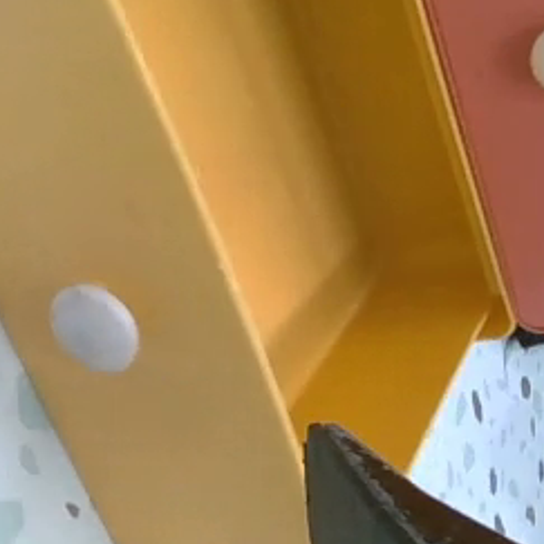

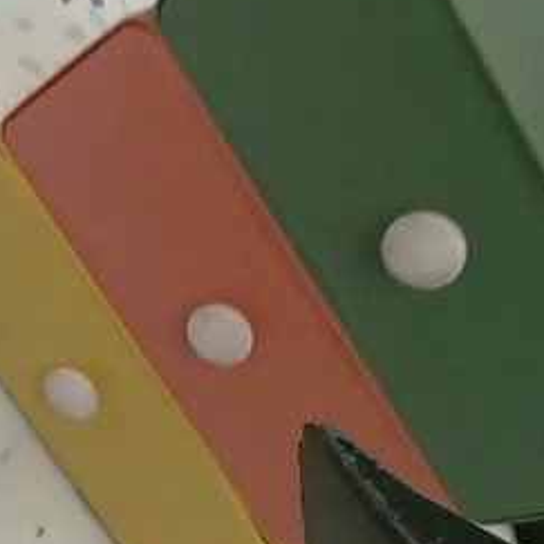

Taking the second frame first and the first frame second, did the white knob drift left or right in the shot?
left
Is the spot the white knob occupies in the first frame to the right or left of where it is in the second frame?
left
